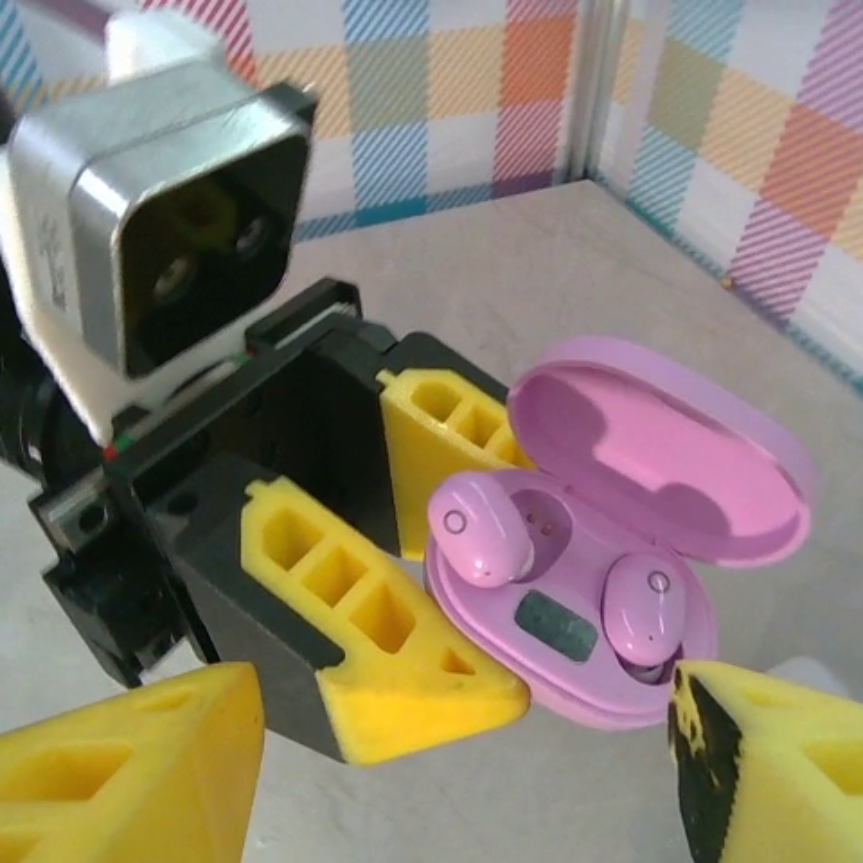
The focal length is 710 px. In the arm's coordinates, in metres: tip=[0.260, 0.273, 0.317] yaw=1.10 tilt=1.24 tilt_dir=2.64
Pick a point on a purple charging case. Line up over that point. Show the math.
Purple charging case: pixel (606, 630)
Going straight down, the gripper lands: below the image
Error right in the image ~ 0.028 m
Error up in the image ~ 0.026 m
Image right, in the arm's axes = (cos(yaw), sin(yaw)) = (cos(1.10), sin(1.10)) = (0.454, 0.891)
Image up, in the arm's axes = (-sin(yaw), cos(yaw)) = (-0.891, 0.454)
Move = error right * image right + error up * image up = 0.028 * (0.454, 0.891) + 0.026 * (-0.891, 0.454) = (-0.010, 0.037) m
Target = tip + move = (0.260, 0.273) + (-0.010, 0.037) = (0.250, 0.310) m
Length of the move = sqrt((-0.010)**2 + 0.037**2) = 0.038 m
Lined up to begin with (within 0.02 m)? 0.038 >= 0.02, so no
